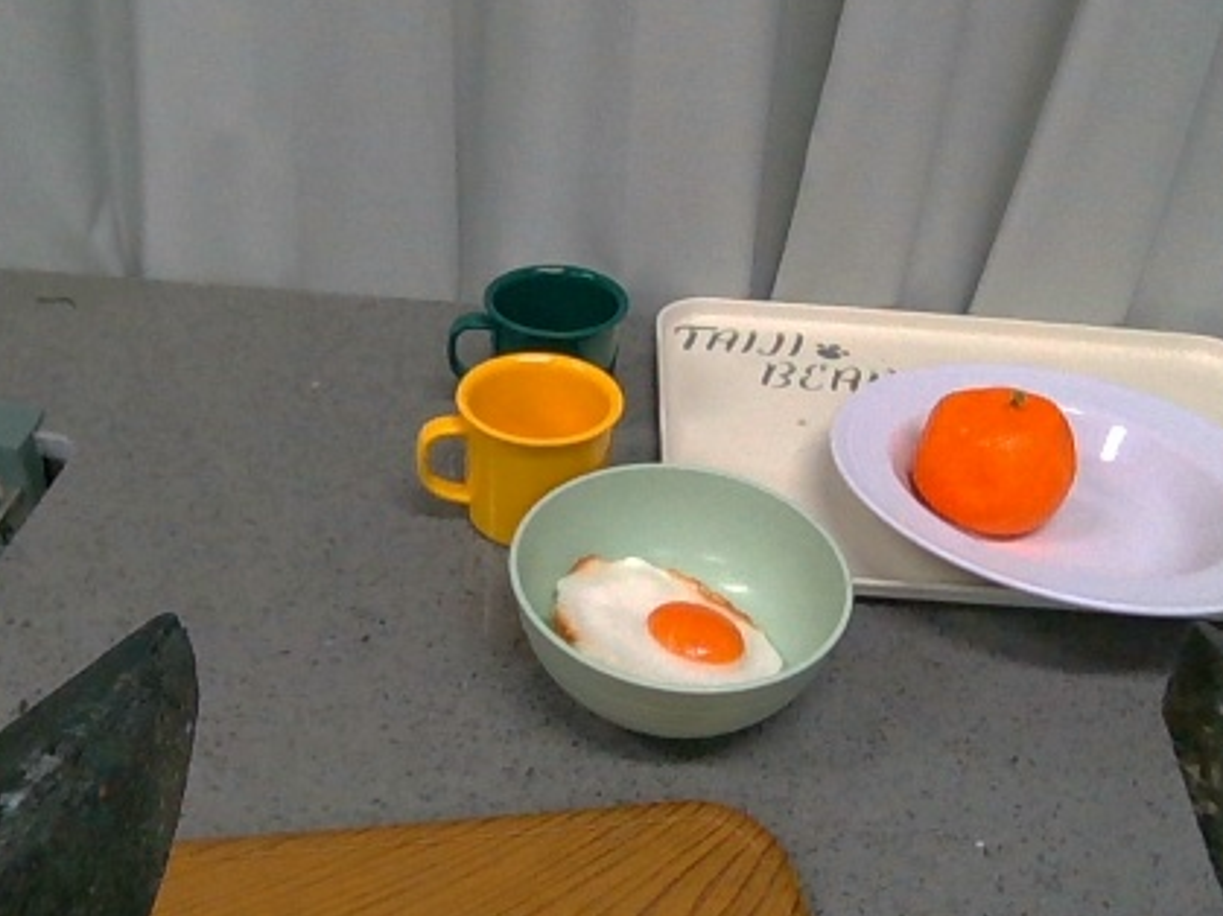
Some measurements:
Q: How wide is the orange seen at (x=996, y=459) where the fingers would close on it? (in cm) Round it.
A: The orange seen at (x=996, y=459) is approximately 7 cm in width.
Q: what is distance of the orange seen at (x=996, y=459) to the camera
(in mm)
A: Seen from the camera, the orange seen at (x=996, y=459) lies at a depth of 536 mm.
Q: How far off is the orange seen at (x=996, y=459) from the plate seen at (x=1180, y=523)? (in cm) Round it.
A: The orange seen at (x=996, y=459) lies at a distance from the plate seen at (x=1180, y=523) of about 13 cm.
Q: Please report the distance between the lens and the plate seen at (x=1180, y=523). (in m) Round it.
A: The plate seen at (x=1180, y=523) lies at roughly 0.59 m from the camera.
